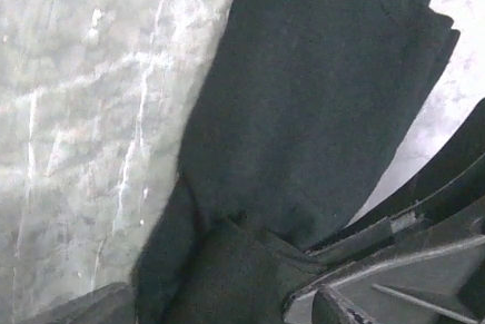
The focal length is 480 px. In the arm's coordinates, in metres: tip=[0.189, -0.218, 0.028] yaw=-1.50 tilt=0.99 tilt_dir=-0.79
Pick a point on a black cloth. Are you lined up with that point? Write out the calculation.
Black cloth: pixel (334, 50)
Spot straight below the gripper: (181, 277)
Error right in the image ≈ 0.063 m
Error up in the image ≈ 0.073 m
Image right, in the arm's axes = (cos(yaw), sin(yaw)) = (cos(-1.50), sin(-1.50)) = (0.071, -0.997)
Image up, in the arm's axes = (-sin(yaw), cos(yaw)) = (0.997, 0.071)
Move = error right × image right + error up × image up = 0.063 × (0.071, -0.997) + 0.073 × (0.997, 0.071) = (0.077, -0.058) m
Target = tip + move = (0.189, -0.218) + (0.077, -0.058) = (0.266, -0.276) m
Length of the move = √(0.077² + (-0.058)²) = 0.096 m
Lined up (within 0.02 m)? 0.096 ≥ 0.02, so no
